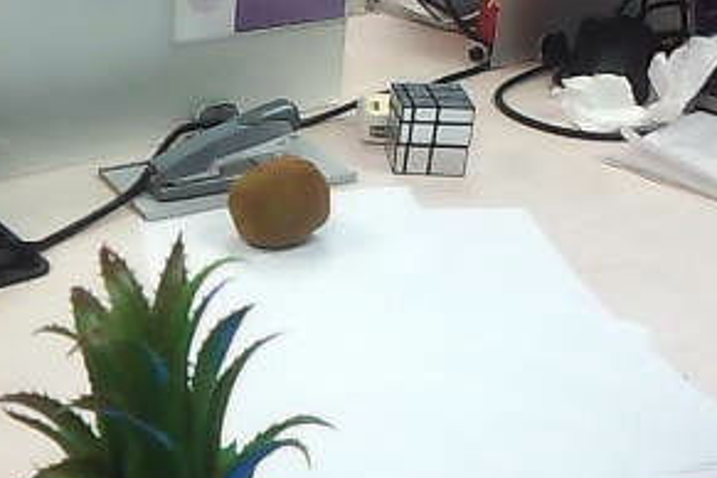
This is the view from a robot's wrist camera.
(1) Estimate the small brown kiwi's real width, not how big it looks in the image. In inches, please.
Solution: 2.7 in
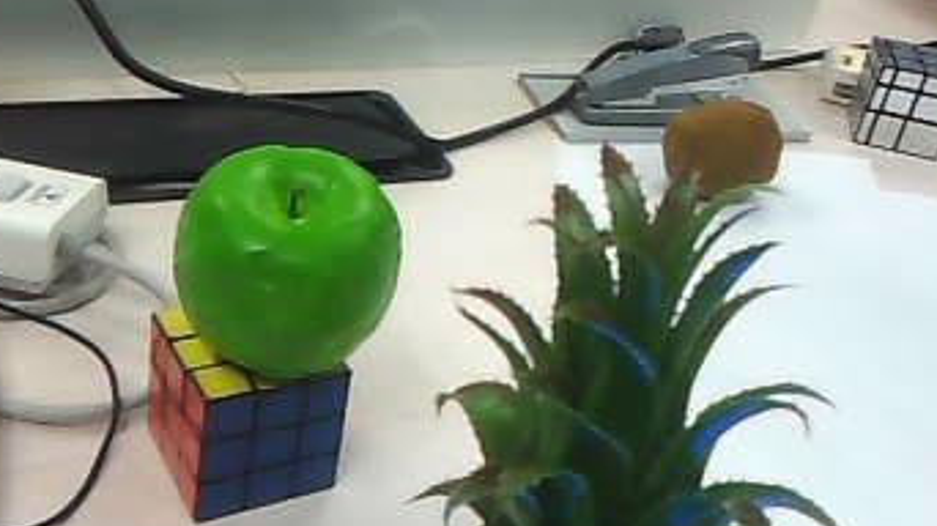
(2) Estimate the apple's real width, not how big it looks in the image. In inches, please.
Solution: 2.9 in
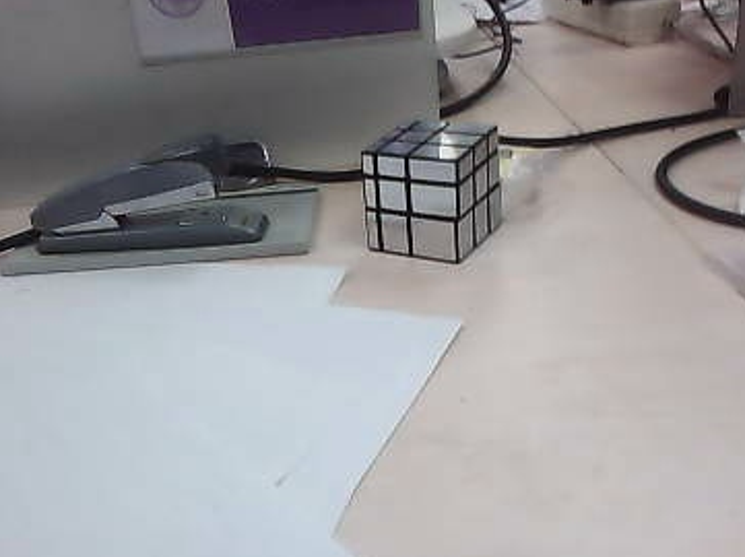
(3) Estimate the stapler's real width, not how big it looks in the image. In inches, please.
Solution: 2.0 in
